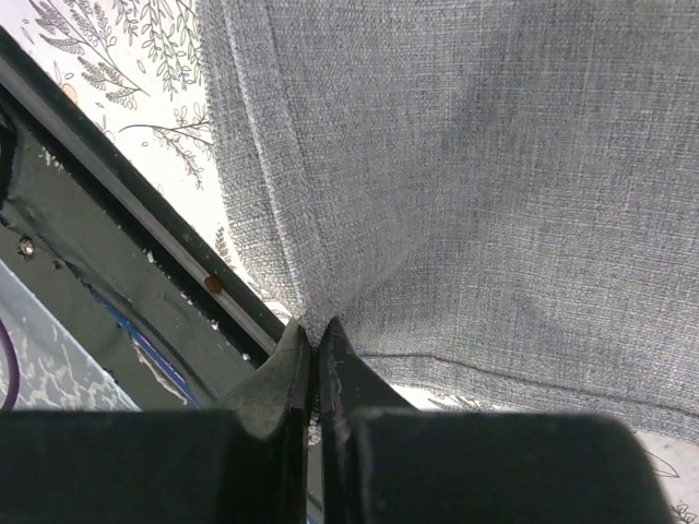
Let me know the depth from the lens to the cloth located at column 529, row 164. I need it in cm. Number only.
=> 13.9
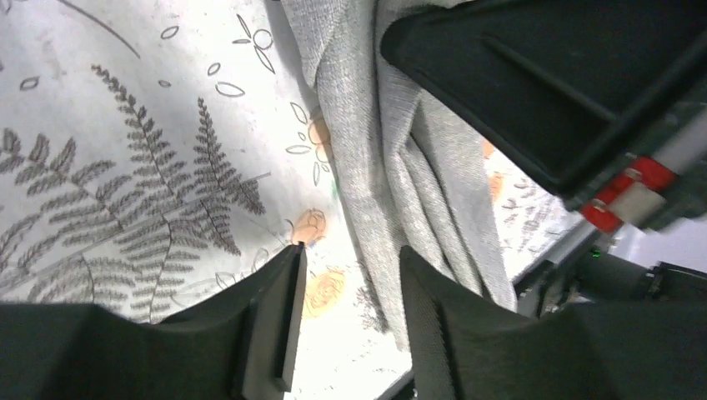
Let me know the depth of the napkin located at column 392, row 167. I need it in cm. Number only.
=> 16.6
